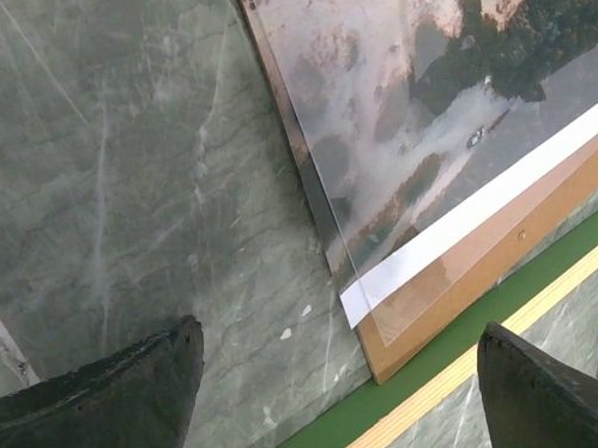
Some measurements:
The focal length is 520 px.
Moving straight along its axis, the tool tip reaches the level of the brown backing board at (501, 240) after 79 millimetres.
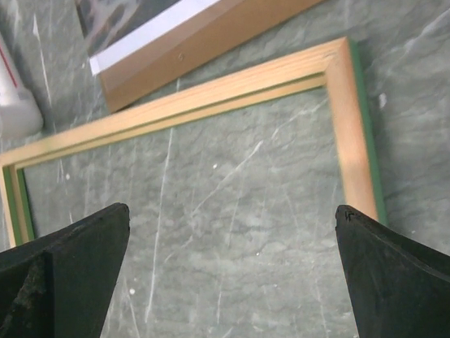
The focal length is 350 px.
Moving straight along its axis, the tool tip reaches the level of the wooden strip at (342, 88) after 75 millimetres.
